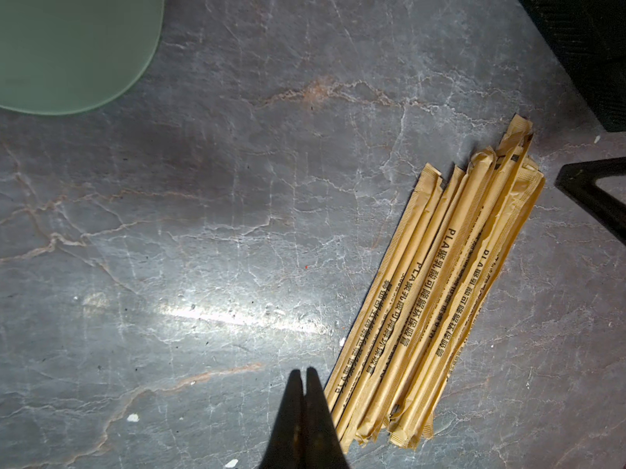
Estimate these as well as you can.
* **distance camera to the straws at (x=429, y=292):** 8.2 inches
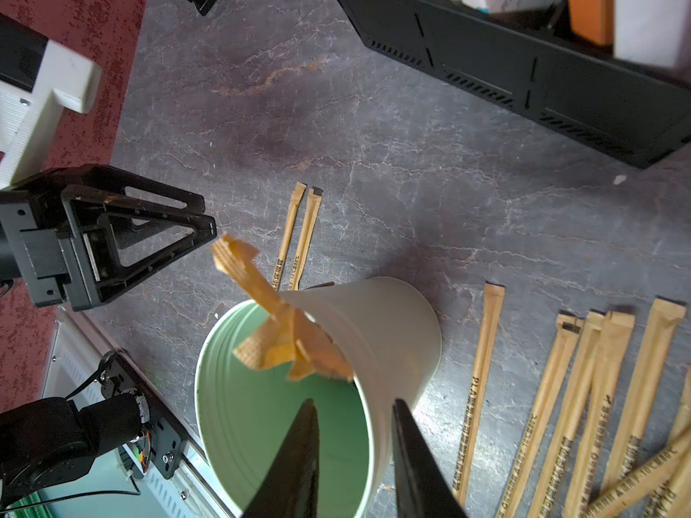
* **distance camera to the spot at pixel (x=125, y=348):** 19.0 inches
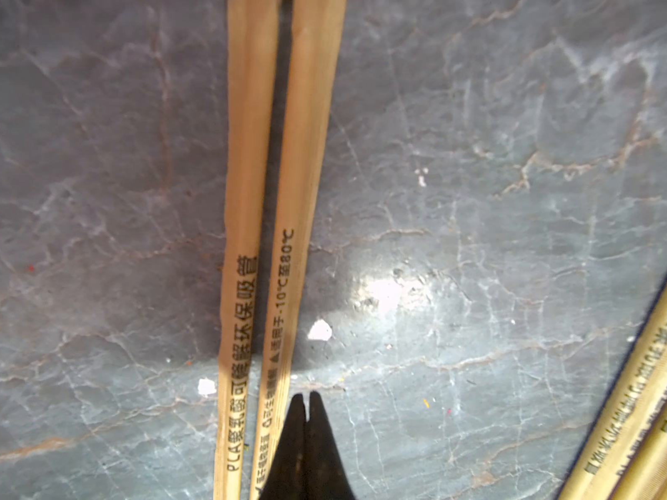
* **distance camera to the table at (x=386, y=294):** 4.0 inches
